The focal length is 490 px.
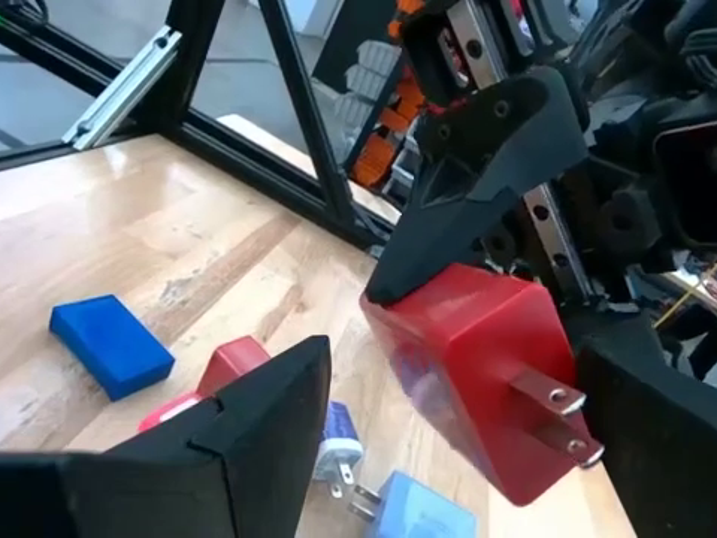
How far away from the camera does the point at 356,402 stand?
342mm

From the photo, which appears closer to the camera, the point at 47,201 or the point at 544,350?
the point at 544,350

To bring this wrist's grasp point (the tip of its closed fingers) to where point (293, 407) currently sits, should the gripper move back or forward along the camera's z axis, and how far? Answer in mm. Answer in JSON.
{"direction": "back", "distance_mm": 26}

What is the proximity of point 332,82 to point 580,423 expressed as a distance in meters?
3.970

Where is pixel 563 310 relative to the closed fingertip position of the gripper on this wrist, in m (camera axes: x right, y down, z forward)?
(0.055, -0.004, 0.064)

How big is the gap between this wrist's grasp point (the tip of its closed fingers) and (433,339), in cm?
1.7

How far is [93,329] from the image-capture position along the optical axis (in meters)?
0.275

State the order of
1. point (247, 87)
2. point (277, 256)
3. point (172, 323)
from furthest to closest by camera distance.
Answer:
point (247, 87)
point (277, 256)
point (172, 323)

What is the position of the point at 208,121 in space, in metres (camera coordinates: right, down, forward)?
(-0.169, -0.168, 0.566)

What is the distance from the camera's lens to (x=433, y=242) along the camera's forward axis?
0.121 meters

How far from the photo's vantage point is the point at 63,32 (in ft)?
1.877

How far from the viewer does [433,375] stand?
98 mm

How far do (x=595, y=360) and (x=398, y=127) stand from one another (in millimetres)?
2488

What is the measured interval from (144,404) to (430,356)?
224 mm

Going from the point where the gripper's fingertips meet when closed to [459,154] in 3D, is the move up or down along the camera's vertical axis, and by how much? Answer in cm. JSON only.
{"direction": "up", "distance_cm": 5.6}

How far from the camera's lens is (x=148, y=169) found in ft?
1.542

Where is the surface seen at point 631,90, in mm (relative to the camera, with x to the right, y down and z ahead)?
(112, -73, 186)

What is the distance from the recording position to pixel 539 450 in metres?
0.095

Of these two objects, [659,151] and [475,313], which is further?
[659,151]

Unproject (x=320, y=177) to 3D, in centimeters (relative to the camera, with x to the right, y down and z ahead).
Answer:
(-3.9, -9.8, 52.3)

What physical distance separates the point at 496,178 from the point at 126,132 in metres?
0.474

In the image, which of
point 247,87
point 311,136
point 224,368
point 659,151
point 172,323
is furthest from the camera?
point 247,87

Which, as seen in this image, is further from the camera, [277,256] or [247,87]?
[247,87]

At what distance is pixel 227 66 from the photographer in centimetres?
372.2

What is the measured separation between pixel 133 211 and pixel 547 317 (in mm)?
388

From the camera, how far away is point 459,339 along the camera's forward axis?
0.293 ft

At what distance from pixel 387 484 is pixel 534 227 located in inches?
6.92
